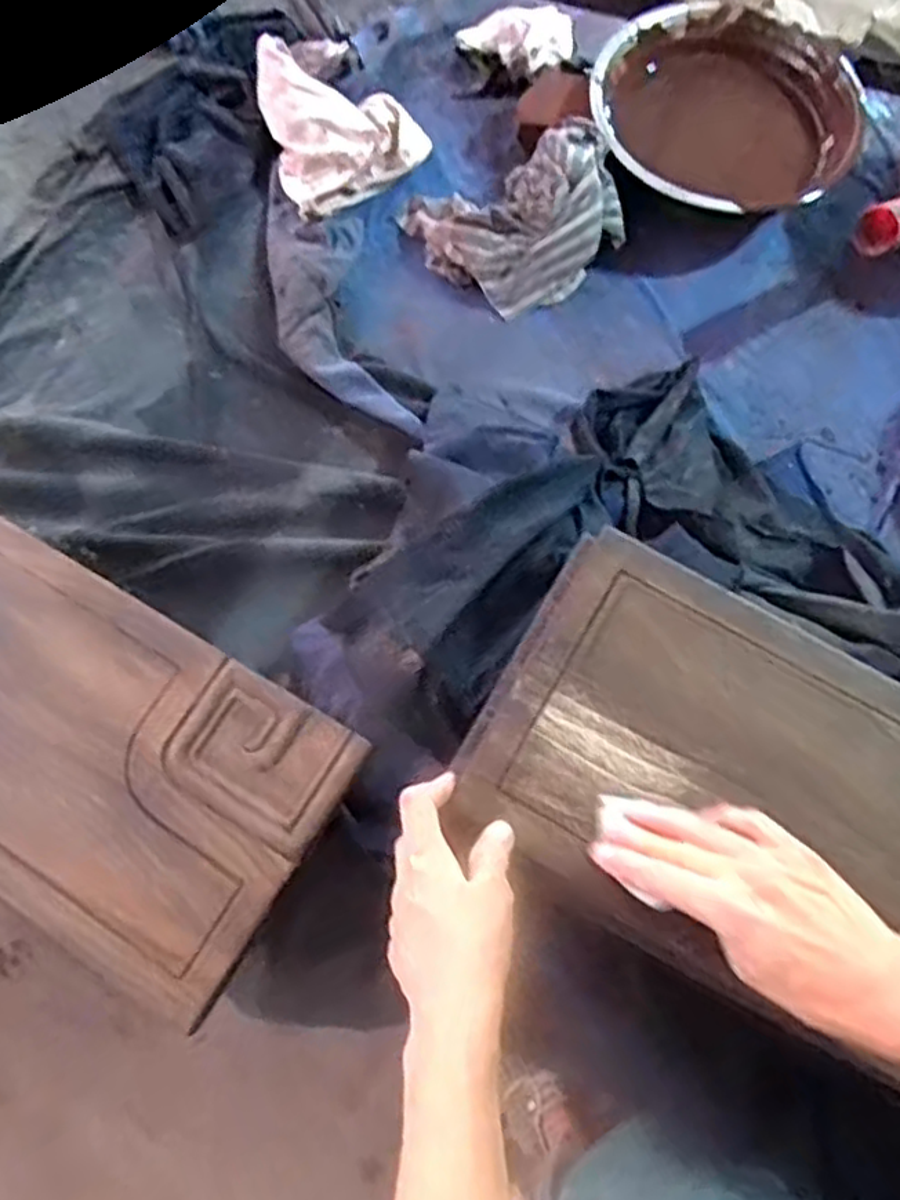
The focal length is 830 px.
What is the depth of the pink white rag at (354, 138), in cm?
81.1
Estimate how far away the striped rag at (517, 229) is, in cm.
76.9
